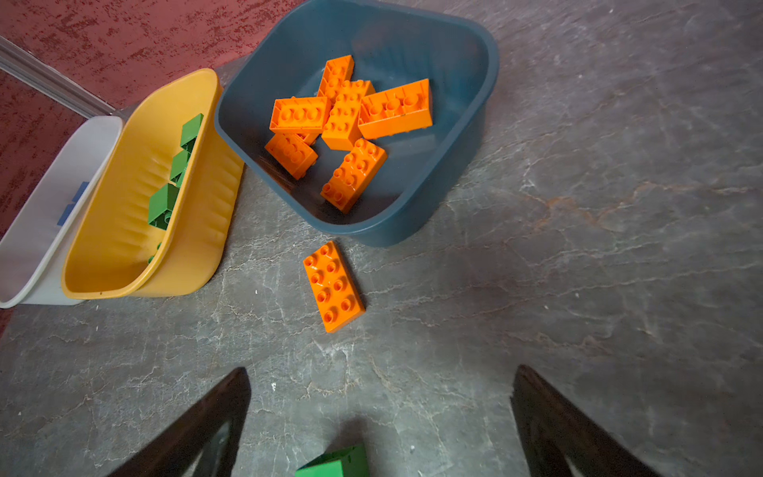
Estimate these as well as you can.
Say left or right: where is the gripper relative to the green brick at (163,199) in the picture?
right

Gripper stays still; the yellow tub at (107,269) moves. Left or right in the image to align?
right

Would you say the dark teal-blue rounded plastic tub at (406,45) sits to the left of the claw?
no

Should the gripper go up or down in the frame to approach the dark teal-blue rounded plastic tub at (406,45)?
up

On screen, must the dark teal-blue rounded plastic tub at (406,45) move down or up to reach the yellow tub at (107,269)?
down

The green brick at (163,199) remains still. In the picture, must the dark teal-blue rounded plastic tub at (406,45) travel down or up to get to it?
down

